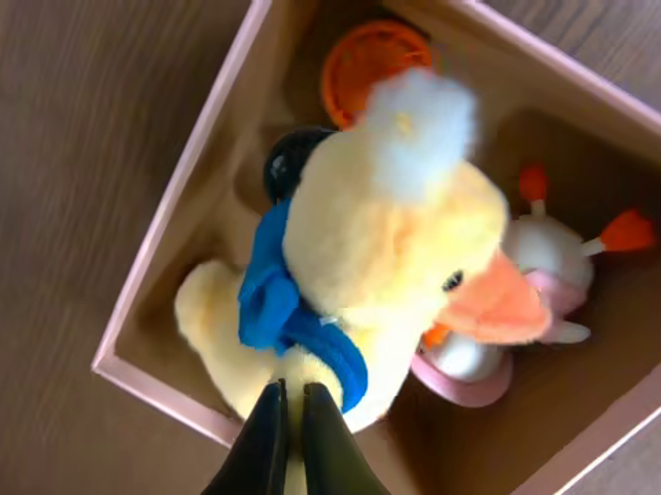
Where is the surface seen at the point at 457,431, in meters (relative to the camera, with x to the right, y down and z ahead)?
(0.071, 0.103, 0.254)

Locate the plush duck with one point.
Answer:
(389, 235)

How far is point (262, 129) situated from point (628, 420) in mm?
207

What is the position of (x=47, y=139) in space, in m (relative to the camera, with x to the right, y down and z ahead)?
(-0.172, -0.066, 0.259)

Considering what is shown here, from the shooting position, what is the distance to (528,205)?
242 millimetres

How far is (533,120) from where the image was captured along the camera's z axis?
22.8 cm

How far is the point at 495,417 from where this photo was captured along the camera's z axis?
23.2 cm

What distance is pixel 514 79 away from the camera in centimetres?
21.5

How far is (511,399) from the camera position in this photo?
22.9 cm

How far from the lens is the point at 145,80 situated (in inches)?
9.48

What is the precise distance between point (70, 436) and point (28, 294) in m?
0.127

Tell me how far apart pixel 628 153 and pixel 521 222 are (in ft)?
0.177

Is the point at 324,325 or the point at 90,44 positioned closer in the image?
the point at 324,325

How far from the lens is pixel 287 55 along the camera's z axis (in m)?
0.227

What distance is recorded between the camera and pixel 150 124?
249 millimetres

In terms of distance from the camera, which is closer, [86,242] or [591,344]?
[591,344]

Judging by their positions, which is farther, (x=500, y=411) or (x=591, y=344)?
(x=500, y=411)
